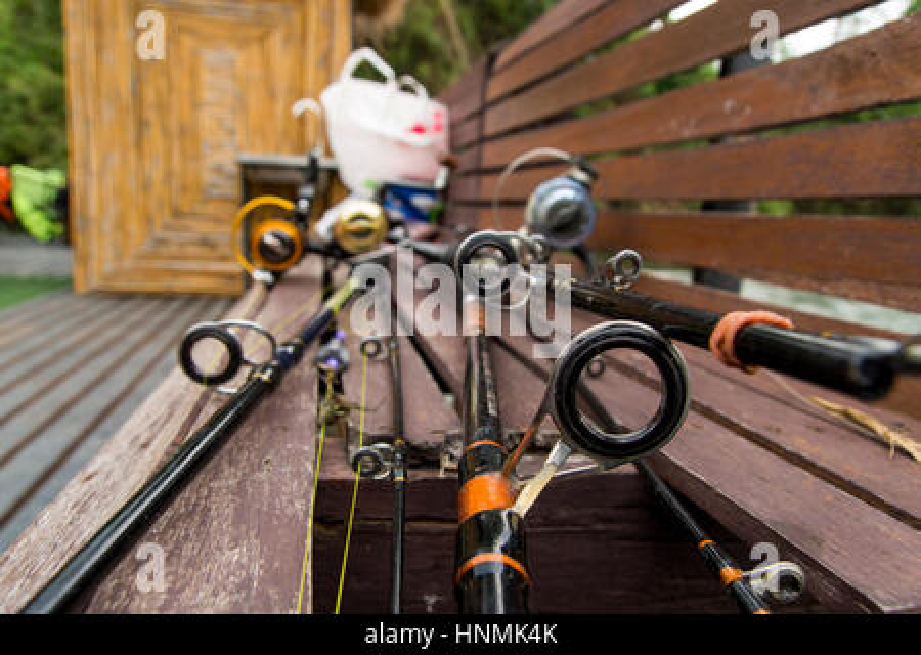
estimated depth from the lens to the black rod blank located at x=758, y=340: 258 mm
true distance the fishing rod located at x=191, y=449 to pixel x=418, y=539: 158 mm
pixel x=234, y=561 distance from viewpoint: 335 mm
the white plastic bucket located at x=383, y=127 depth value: 1516 mm
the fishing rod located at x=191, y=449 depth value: 361 mm
